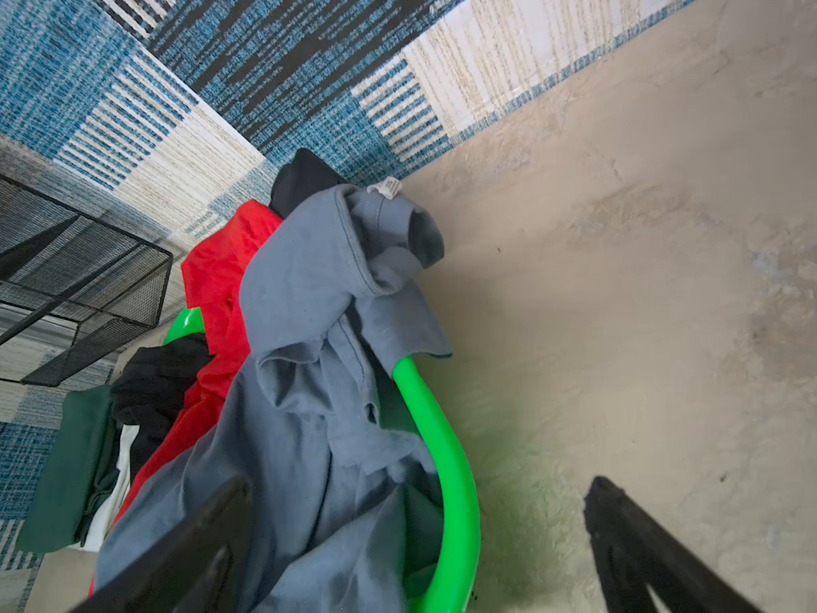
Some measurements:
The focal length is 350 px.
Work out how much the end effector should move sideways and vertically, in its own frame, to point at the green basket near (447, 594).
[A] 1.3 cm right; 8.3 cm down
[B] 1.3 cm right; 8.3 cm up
A

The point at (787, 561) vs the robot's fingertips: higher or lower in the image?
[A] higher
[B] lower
B

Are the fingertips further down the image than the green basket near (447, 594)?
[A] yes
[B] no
B

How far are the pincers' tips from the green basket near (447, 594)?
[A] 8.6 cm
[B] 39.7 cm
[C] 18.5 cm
A

